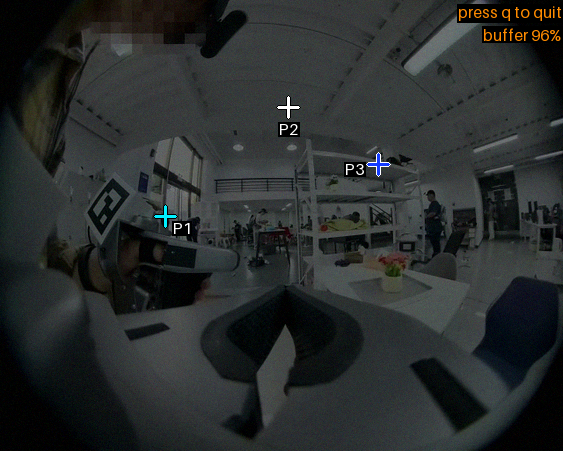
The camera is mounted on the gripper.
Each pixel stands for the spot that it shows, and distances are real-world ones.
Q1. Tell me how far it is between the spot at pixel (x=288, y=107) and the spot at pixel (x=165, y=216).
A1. 2.46 m

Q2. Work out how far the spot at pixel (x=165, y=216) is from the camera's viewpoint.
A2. Approximately 0.14 m.

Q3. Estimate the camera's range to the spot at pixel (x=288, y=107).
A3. The camera is 1.78 m from the spot at pixel (x=288, y=107).

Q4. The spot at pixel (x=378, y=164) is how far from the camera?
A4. Estimated at 1.49 m.

